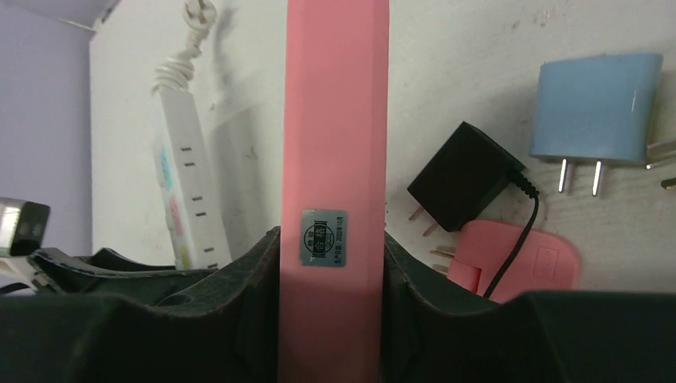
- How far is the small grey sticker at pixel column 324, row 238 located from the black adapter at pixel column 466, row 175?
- 106mm
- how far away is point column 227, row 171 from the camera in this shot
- 360mm
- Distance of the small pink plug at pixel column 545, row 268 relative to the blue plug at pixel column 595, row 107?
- 73mm
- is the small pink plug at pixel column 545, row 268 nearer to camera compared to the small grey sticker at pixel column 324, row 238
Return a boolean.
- false
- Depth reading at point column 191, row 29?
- 368mm
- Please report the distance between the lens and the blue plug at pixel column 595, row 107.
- 143mm
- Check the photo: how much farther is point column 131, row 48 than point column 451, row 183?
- 381mm
